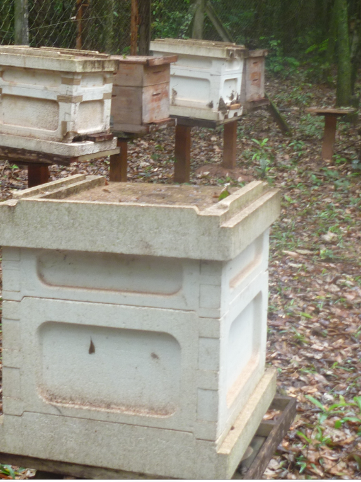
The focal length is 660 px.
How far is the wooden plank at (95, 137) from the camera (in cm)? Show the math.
Opposite edges: (78, 140), (113, 135)
Real size: about 27.5 cm
Size in the image = sqrt((113 - 78)^2 + (140 - 135)^2) = 35 px
Distance from the camera = focal length * real size / size in the image = 660 * 27.5 / 35 = 518.6 cm
